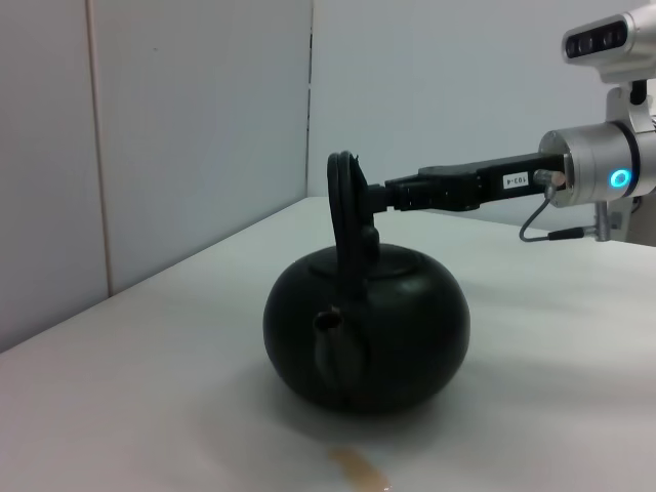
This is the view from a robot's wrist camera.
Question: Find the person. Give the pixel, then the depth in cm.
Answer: I can't tell, because I don't see any person.

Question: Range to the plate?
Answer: I don't see any plate in this image.

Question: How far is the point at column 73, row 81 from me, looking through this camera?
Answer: Its depth is about 47.8 cm.

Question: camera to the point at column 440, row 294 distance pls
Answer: 39.0 cm or so.

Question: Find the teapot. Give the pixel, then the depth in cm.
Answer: column 367, row 332, 36.5 cm

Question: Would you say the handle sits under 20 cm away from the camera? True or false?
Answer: false

